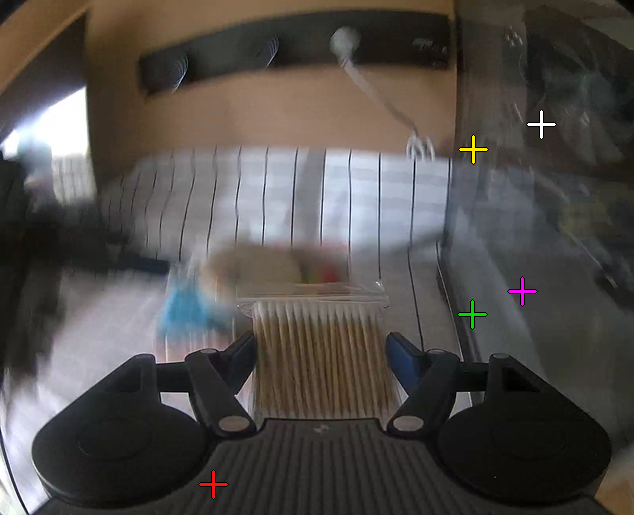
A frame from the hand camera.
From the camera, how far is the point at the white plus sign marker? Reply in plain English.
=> It's about 0.154m away.
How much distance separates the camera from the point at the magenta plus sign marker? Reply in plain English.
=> Maybe 0.201m.
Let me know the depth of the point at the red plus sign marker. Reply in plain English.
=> Approximately 0.040m.
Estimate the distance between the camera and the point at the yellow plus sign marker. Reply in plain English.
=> Looks like 0.286m.
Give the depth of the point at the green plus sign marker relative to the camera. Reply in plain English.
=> Depth: 0.299m.
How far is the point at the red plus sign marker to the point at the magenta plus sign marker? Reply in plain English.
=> I get 0.244m.
